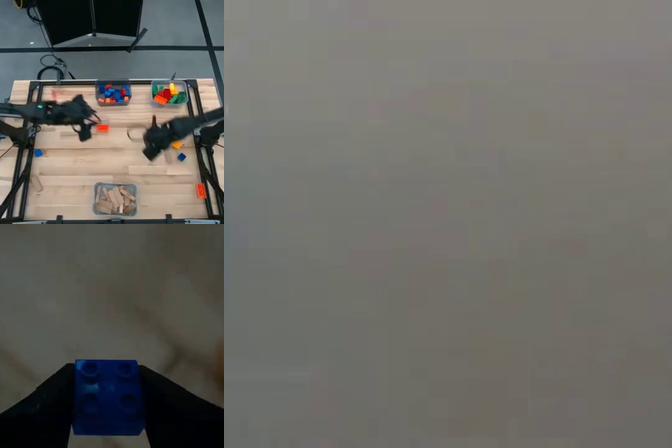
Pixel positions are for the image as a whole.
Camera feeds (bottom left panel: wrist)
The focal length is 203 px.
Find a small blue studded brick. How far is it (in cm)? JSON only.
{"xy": [106, 395], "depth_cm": 8.9}
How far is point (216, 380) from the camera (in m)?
0.21
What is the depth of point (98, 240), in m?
0.19
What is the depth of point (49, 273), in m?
0.21
